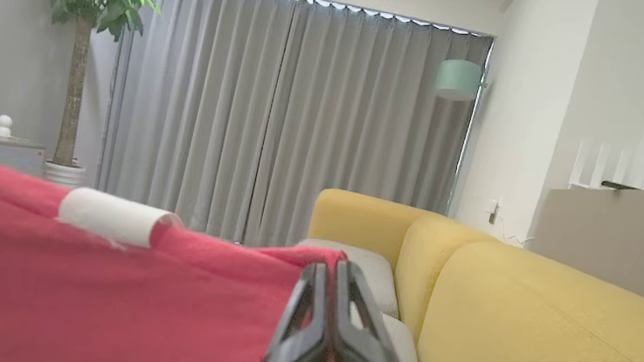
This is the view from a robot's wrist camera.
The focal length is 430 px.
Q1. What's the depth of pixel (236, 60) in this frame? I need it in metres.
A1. About 3.64 m.

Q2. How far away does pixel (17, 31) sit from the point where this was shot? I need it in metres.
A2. Close to 2.78 m.

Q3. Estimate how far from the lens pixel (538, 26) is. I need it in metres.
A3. It's 2.19 m away.

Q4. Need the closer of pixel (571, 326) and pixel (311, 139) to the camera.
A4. Pixel (571, 326) is the nearer one.

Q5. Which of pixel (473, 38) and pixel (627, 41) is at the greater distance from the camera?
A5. I think pixel (473, 38).

